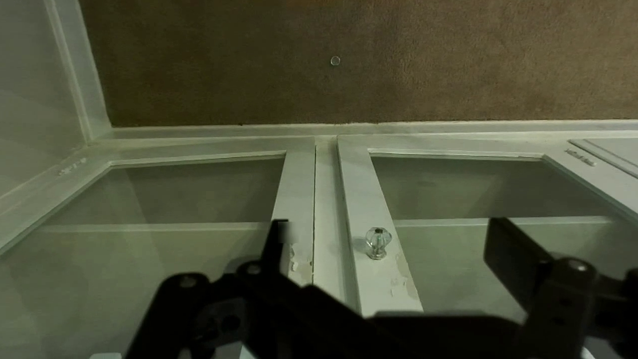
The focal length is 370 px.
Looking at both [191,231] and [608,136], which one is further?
[608,136]

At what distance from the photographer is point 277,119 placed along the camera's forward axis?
905 mm

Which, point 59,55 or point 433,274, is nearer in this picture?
point 433,274

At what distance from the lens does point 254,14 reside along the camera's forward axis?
0.804 metres

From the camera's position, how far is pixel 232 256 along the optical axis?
58.7 cm

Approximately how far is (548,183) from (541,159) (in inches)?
2.22

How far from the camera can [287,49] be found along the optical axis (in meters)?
0.834

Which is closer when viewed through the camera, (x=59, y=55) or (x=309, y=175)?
(x=309, y=175)

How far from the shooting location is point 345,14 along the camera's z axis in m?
0.804

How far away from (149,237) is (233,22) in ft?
1.643

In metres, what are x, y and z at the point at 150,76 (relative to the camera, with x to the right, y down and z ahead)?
(-0.393, -0.239, 0.861)

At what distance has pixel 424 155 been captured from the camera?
776 mm

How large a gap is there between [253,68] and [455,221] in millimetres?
559

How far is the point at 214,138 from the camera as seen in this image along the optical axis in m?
0.859

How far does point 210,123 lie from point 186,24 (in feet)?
0.736

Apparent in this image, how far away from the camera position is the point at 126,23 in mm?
812

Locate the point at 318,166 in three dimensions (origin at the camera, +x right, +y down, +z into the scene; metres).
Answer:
(0.000, -0.026, 0.712)
